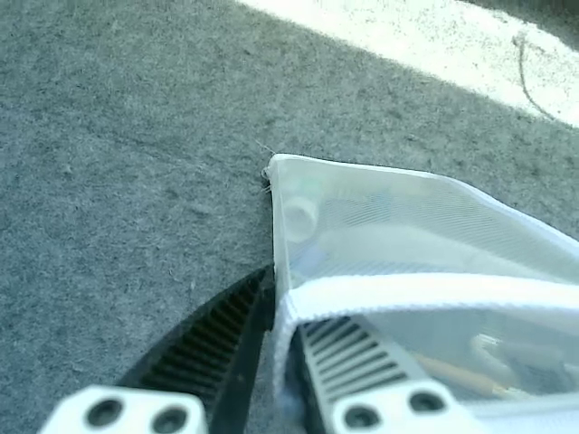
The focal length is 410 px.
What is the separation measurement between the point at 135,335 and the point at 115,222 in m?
0.08

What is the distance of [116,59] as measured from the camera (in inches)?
11.83

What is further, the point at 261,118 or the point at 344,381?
the point at 261,118

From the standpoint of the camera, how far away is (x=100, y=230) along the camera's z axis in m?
0.28

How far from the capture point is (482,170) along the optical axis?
300mm

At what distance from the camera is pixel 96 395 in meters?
0.07

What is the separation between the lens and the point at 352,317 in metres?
0.10

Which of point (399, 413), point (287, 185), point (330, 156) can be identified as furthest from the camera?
point (330, 156)

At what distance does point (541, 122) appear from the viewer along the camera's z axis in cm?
30.8

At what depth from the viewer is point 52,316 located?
0.27m

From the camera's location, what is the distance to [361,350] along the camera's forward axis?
94mm

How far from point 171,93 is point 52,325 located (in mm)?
178

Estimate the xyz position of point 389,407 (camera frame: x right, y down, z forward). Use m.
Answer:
(0.018, 0.034, 0.073)

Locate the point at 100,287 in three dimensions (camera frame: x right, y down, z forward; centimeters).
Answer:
(-12.6, 4.7, 27.4)

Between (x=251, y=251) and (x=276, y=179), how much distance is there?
0.05 meters

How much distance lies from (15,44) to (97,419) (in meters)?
0.33

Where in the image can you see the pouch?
[408,243]

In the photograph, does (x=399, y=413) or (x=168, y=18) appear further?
(x=168, y=18)
